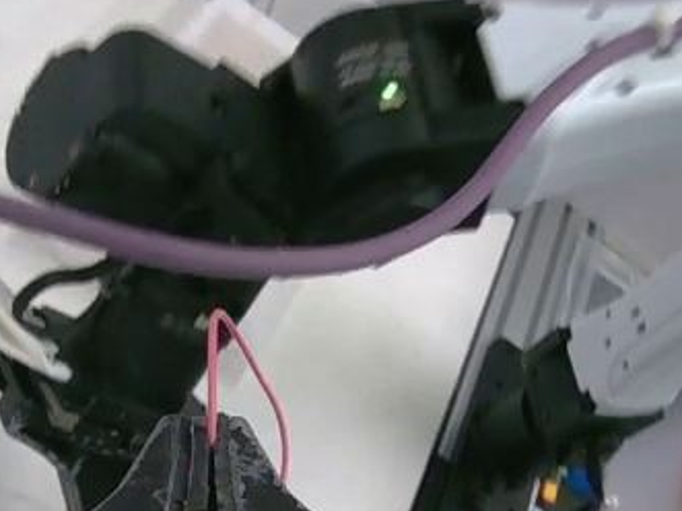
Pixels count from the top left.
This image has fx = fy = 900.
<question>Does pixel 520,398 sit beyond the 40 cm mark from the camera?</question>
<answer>Yep.</answer>
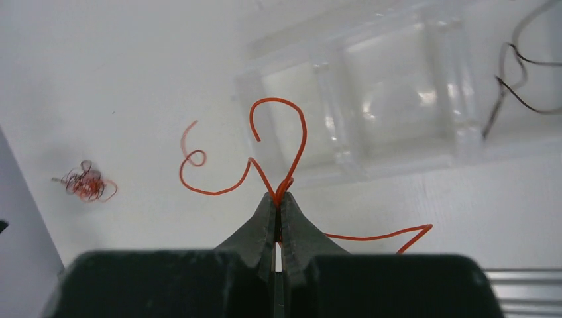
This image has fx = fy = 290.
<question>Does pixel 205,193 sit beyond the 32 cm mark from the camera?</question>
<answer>Yep.</answer>
